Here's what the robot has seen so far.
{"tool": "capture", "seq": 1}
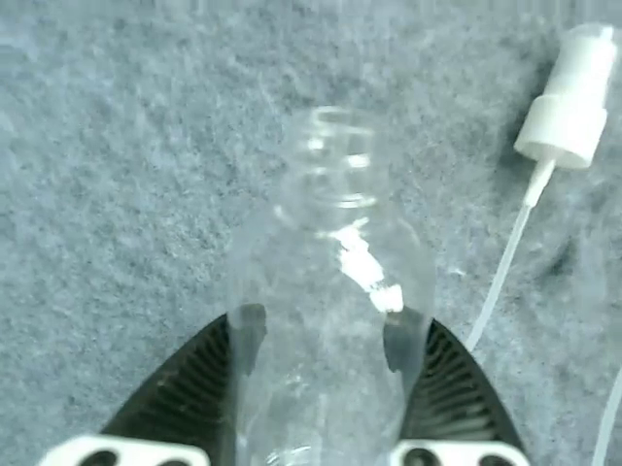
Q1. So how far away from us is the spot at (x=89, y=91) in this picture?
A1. It's roughly 14.0 centimetres from the lens.

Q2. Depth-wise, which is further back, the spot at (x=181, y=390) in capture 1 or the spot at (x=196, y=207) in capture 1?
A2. Farther: the spot at (x=196, y=207) in capture 1

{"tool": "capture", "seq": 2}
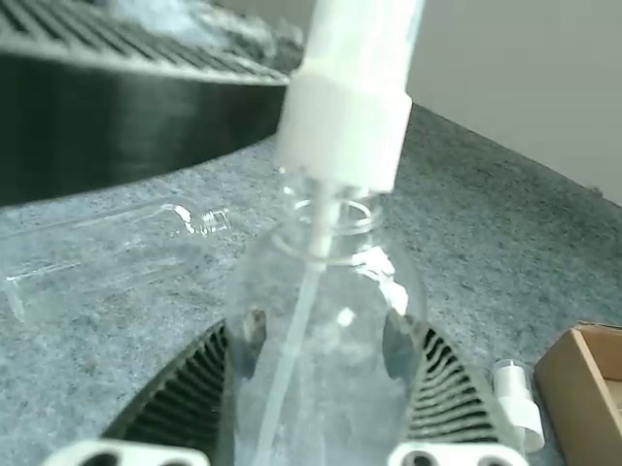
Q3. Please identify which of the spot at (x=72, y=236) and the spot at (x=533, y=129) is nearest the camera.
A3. The spot at (x=72, y=236) is closest.

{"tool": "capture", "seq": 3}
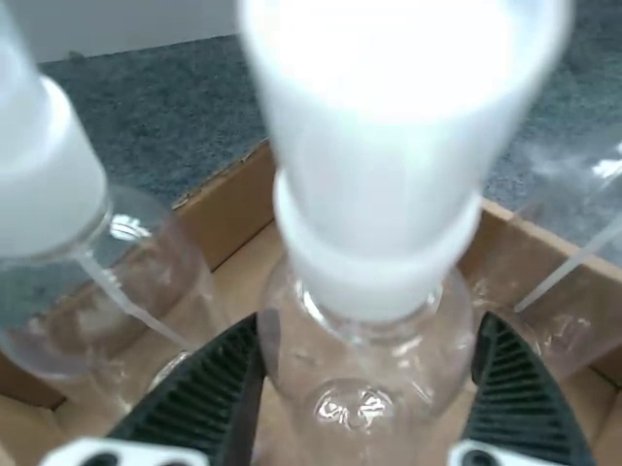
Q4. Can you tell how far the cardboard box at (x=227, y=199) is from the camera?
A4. I'd say 17.3 centimetres.

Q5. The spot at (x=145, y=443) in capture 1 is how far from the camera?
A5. Close to 7.5 centimetres.

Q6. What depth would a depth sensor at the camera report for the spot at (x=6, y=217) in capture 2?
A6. It's about 25.6 centimetres away.

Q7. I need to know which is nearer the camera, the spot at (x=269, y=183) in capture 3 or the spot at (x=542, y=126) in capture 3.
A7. Closer: the spot at (x=269, y=183) in capture 3

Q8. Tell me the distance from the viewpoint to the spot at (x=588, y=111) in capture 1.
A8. Roughly 13.6 centimetres.

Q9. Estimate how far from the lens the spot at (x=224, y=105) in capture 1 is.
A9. About 14.4 centimetres from the camera.

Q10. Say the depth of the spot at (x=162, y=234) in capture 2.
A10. 27.4 centimetres.

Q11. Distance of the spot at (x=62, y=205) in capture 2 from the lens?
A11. 27.3 centimetres, roughly.

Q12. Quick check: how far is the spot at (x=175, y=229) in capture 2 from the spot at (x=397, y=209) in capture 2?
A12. Best guess: 16.9 centimetres.

